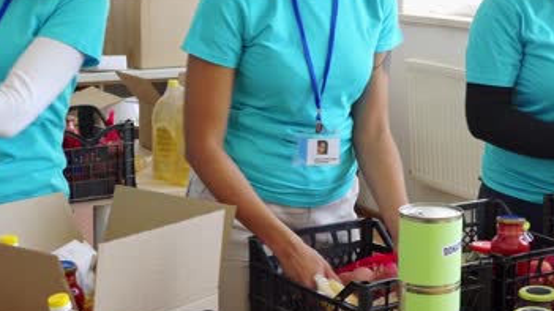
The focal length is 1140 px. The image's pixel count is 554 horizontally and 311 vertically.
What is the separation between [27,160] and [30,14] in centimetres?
25

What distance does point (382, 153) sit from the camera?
216cm

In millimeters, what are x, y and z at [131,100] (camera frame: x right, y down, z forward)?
(-440, -168, 3481)

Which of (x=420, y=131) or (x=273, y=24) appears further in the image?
(x=420, y=131)

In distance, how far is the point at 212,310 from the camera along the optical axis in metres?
1.57

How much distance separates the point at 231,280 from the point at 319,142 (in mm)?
313

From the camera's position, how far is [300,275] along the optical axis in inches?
72.4

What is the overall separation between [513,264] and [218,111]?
0.59 metres

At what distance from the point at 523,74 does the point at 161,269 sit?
1.09m

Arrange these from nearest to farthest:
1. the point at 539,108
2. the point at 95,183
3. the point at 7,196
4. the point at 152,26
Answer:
the point at 7,196 → the point at 539,108 → the point at 95,183 → the point at 152,26

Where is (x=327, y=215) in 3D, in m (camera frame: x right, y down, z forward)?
(0.09, 0.11, 2.13)

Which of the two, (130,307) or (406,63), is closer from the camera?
(130,307)

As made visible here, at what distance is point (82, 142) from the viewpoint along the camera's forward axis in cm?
303

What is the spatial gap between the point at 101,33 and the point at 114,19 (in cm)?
357

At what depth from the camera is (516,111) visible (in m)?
2.27

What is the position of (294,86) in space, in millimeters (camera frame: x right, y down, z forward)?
(31, -125, 2040)

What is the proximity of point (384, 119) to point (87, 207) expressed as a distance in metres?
1.17

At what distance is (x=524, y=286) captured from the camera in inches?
68.4

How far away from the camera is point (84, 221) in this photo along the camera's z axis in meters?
3.11

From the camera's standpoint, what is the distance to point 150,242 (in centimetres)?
147

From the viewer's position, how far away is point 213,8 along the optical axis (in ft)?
6.58

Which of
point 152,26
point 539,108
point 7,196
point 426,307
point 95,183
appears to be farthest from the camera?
point 152,26

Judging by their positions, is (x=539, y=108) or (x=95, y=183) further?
(x=95, y=183)
